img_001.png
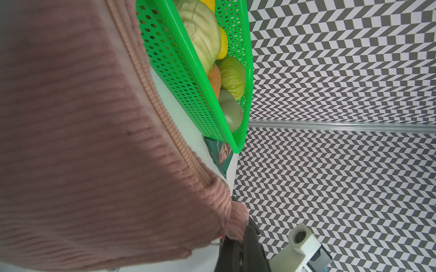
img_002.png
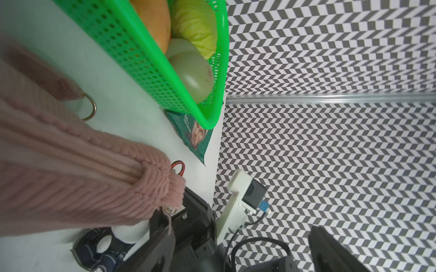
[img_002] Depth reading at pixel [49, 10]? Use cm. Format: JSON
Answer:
{"estimate_cm": 14.8}
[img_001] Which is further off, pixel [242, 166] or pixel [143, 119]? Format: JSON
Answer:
{"estimate": "pixel [242, 166]"}
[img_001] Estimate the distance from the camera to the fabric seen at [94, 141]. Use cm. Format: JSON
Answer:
{"estimate_cm": 5.3}
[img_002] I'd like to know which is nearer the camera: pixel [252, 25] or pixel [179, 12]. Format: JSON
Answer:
{"estimate": "pixel [179, 12]"}
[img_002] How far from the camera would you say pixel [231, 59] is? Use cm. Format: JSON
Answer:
{"estimate_cm": 57.9}
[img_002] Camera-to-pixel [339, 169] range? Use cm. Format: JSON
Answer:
{"estimate_cm": 66.3}
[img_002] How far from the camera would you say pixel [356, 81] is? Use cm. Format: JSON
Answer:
{"estimate_cm": 62.6}
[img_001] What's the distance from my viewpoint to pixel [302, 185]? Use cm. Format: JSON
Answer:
{"estimate_cm": 75.6}
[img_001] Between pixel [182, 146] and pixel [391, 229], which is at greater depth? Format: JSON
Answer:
{"estimate": "pixel [391, 229]"}
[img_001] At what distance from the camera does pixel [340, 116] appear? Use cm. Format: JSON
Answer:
{"estimate_cm": 72.5}
